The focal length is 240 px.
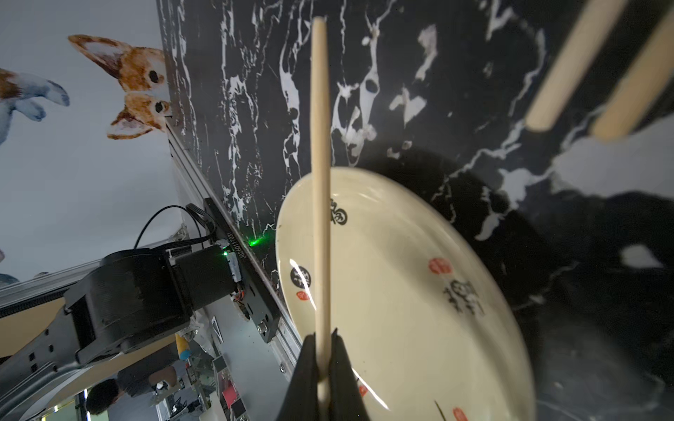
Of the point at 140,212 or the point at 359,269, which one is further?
the point at 140,212

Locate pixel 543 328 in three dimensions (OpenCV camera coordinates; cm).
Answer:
(7.2, 3.6, 7.8)

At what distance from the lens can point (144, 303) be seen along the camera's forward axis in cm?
21.7

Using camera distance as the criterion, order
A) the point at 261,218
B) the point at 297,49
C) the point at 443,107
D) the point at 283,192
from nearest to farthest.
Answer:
the point at 443,107, the point at 297,49, the point at 283,192, the point at 261,218

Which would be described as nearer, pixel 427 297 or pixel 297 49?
pixel 427 297

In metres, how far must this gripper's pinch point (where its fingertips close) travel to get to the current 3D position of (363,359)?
0.07

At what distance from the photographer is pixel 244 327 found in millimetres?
384

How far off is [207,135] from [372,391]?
29.4 cm

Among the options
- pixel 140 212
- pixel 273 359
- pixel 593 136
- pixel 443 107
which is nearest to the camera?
pixel 593 136

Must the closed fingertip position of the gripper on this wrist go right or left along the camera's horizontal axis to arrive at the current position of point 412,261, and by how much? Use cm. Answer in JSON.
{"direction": "right", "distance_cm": 3.7}

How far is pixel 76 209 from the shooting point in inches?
17.10

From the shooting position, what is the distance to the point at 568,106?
2.44 inches

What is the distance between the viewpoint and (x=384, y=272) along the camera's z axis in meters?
0.12

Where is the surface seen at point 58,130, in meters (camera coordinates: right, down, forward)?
(-0.409, -0.118, 0.357)

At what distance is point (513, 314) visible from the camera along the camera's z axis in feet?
0.28

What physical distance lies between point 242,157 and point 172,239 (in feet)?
1.66

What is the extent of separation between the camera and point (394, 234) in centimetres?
10.7

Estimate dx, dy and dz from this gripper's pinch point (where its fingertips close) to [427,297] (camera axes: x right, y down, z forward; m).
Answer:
(0.044, -0.016, 0.009)

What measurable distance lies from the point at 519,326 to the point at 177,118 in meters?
0.46

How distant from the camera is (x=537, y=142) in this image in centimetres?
6.8

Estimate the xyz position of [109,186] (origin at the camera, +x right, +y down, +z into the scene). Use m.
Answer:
(-0.414, -0.049, 0.448)

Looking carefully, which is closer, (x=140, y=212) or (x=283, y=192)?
(x=283, y=192)

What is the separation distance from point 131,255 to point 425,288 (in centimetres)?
27.4

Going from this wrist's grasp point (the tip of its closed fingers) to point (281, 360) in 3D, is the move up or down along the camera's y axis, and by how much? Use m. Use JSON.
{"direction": "down", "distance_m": 0.112}

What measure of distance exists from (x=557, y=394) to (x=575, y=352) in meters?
0.02

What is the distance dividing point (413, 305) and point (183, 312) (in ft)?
0.78

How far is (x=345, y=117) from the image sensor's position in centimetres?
11.9
